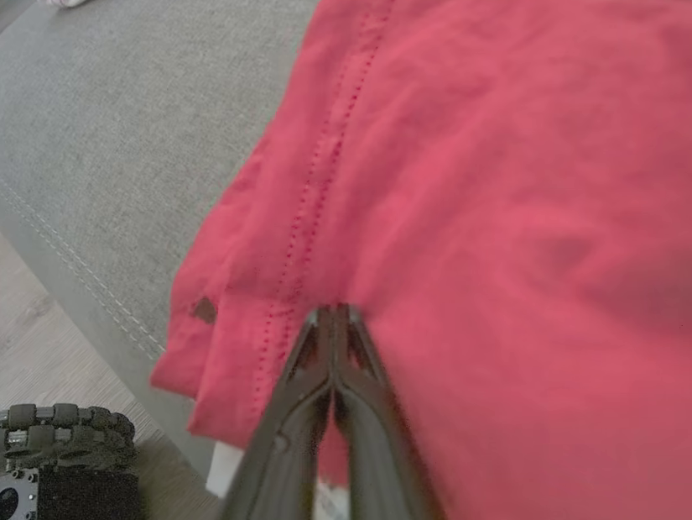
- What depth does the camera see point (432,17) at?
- 12.4 cm
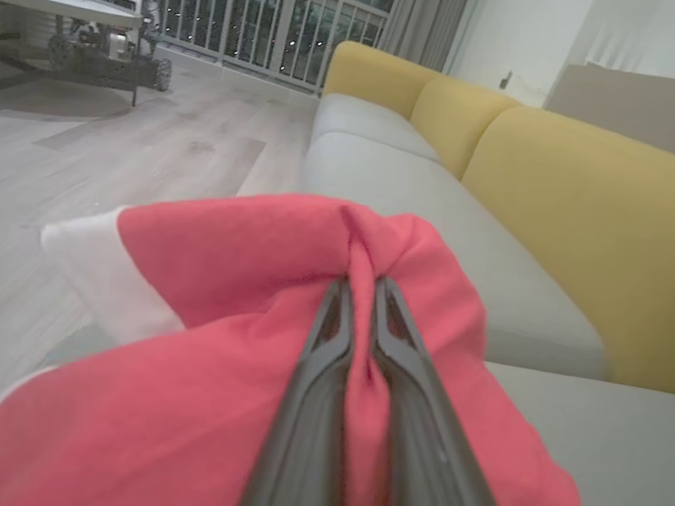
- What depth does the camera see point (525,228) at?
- 111.8 cm
